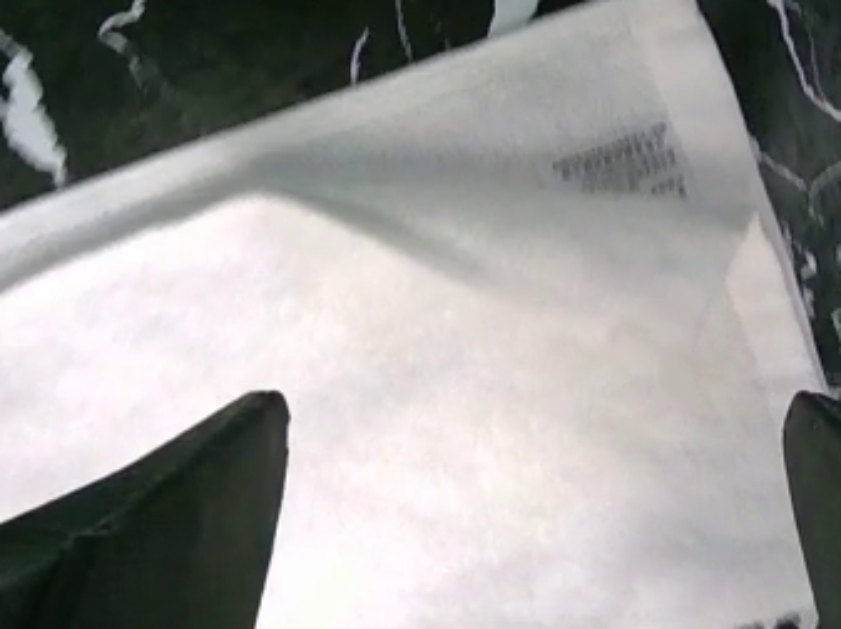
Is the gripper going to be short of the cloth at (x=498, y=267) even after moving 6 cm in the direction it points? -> Yes.
